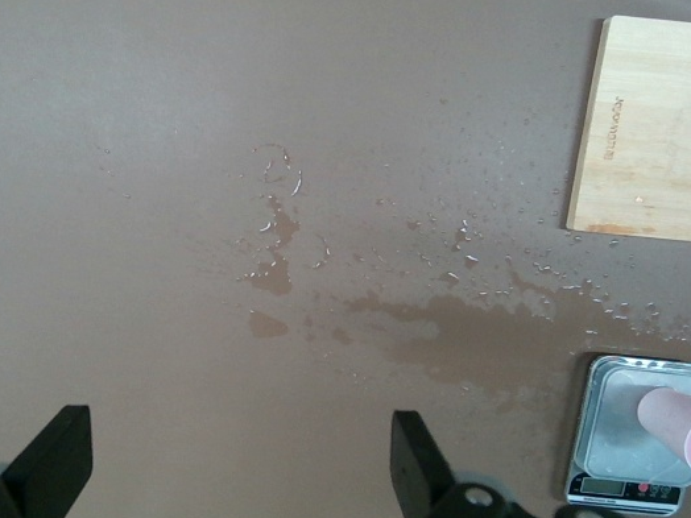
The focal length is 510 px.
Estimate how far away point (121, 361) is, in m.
0.63
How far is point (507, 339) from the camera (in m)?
0.63
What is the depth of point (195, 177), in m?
0.60
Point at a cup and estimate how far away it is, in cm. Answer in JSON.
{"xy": [663, 410], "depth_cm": 55.8}
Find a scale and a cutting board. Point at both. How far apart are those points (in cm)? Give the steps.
Scale: at (623, 471), depth ≈ 61.4 cm
Cutting board: at (632, 190), depth ≈ 58.4 cm
Gap in the image plane ≈ 33.7 cm
Depth gap = 61.4 - 58.4 = 3.0 cm
Distance = √(gap in the image plane² + depth gap²) = √(33.7² + 3.0²) = 33.8 cm
